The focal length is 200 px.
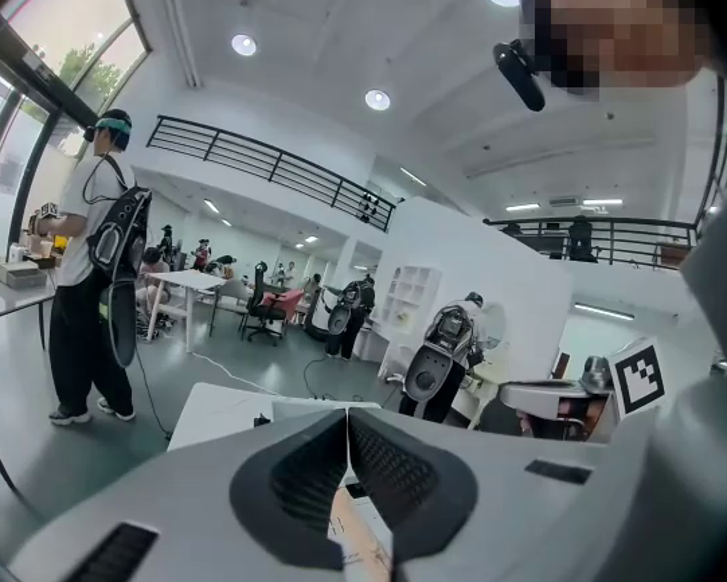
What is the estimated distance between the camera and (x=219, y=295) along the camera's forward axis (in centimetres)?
264.5

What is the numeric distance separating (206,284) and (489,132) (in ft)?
20.77

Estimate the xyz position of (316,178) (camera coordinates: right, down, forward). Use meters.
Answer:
(-1.065, -2.638, 4.329)

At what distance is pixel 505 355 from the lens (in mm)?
2035

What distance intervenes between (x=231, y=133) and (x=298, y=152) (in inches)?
62.82

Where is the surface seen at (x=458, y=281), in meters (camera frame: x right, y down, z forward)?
(1.414, -0.148, 2.871)

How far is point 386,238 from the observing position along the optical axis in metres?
5.12

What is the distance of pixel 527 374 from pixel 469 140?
5.34 metres

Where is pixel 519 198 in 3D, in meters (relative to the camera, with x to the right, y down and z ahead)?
(4.635, -2.800, 4.986)

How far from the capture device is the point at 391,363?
3046mm

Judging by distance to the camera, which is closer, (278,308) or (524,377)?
(524,377)

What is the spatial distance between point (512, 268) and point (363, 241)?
337.4cm

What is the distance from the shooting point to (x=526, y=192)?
4767 millimetres

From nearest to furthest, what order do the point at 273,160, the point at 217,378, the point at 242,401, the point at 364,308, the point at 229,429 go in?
the point at 229,429 → the point at 242,401 → the point at 217,378 → the point at 364,308 → the point at 273,160

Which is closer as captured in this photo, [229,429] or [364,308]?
[229,429]

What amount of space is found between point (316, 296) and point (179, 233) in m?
4.13

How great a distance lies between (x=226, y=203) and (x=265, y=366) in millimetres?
4001

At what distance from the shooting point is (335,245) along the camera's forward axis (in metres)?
5.22

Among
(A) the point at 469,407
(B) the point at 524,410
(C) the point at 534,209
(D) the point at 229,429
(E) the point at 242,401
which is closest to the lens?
(B) the point at 524,410

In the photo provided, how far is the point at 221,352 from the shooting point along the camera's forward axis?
6.854 feet

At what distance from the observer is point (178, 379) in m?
1.30

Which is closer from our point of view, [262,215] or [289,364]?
[289,364]

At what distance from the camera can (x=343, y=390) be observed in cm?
232.7
